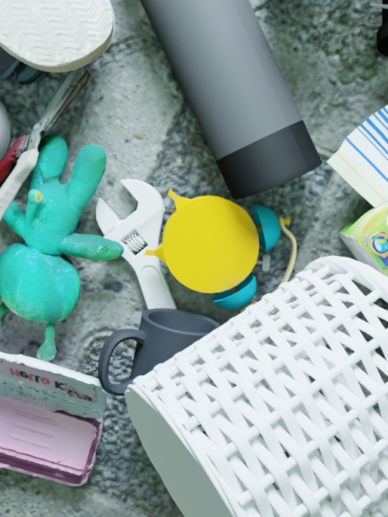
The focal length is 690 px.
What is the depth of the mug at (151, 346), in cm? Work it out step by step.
Edges: (103, 388), (204, 316)
Real size ≈ 10.7 cm
Size in pixels = √((204 - 103)² + (388 - 316)²) = 124 px
Distance from the camera = focal length × real size / size in pixels = 690 × 10.7 / 124 = 59.5 cm
